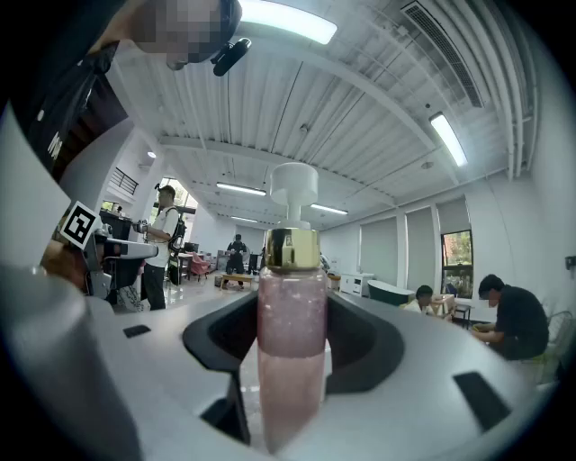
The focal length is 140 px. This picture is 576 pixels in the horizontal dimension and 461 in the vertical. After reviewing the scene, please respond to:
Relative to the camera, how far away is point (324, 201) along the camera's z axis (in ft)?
13.18

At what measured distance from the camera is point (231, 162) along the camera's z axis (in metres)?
2.56

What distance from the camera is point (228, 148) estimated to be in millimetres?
2018

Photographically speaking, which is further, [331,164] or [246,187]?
[246,187]

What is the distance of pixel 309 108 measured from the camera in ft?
4.45

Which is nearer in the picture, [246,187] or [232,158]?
[232,158]

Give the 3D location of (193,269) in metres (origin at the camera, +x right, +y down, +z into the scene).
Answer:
(-3.161, 1.314, 3.729)

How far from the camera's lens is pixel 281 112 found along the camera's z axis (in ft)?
4.74

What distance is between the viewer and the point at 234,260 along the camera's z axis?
376.7cm

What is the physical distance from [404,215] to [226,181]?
4935 mm

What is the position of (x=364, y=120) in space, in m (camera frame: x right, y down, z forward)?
(0.934, -1.399, 1.356)

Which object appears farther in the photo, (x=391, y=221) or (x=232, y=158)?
(x=391, y=221)

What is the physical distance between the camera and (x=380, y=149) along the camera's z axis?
175.4cm

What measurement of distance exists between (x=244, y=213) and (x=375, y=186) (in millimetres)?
4813

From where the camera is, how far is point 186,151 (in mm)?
2176

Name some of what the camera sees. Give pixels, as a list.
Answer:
- bottle (290, 315)
- gold collar (290, 249)

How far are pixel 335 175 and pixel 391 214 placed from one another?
2.33 m

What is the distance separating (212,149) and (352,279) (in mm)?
4838
